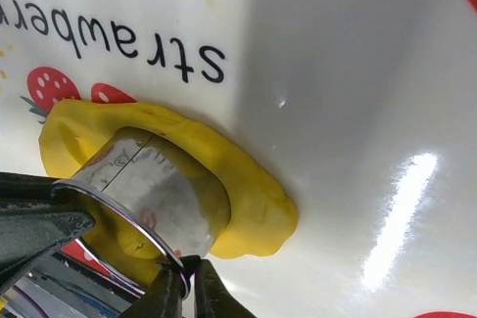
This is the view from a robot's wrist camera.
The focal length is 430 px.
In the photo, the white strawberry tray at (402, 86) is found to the right of the gripper.
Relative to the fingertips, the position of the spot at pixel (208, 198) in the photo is higher.
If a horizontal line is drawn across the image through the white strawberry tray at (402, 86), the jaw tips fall below it.
